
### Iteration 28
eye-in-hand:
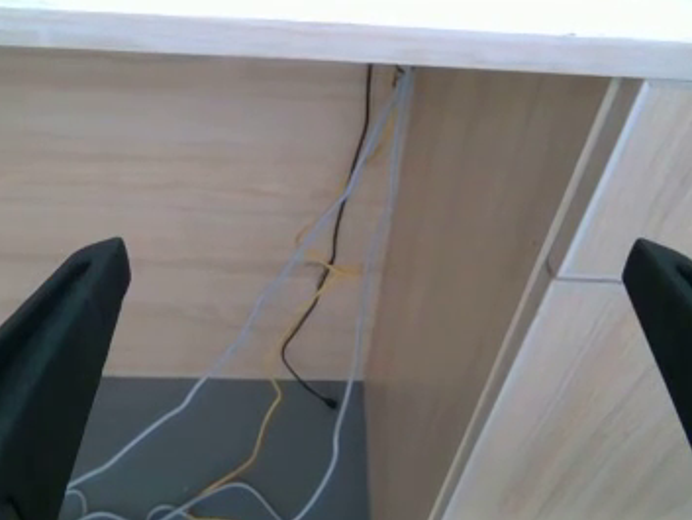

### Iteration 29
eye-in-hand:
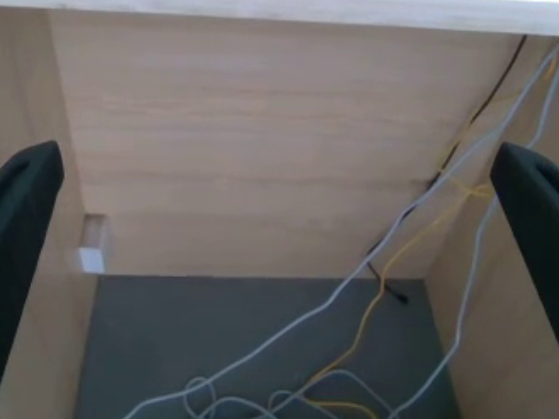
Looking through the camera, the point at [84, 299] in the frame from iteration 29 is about 104.8 centimetres away.
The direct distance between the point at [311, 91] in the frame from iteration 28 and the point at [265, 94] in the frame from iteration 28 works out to 5.6 centimetres.
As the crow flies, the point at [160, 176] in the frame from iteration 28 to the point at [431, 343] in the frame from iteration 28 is 45.8 centimetres.
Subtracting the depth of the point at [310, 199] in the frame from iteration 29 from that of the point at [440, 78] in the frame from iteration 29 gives -18.4 centimetres.
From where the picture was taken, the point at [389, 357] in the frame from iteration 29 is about 115.5 centimetres away.
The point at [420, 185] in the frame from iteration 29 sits 104.2 centimetres from the camera.
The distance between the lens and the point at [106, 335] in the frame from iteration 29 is 109.0 centimetres.
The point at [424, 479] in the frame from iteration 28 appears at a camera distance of 68.5 centimetres.
